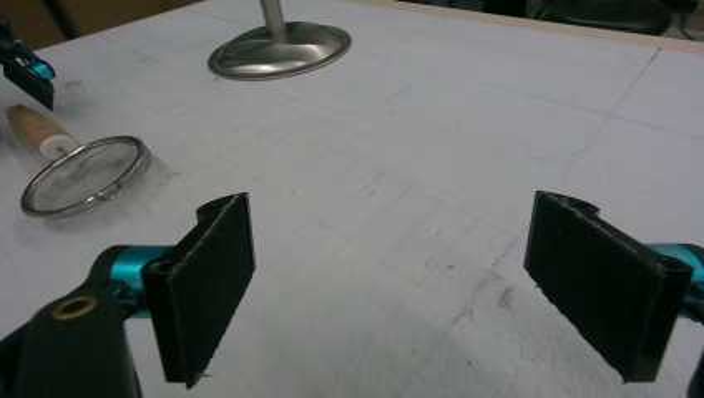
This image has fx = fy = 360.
Does the gap between the lens and the spot at (19, 173) exceed 20 in? Write 1 for yes and 0 for no. -> 0
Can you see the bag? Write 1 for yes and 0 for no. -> 0
what is distance of the spot at (62, 256) to the camera
In inches, please. Round it. -> approx. 7 in
Does the gap between the lens and the strainer exceed 20 in? Write 1 for yes and 0 for no. -> 0
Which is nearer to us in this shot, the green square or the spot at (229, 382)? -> not found
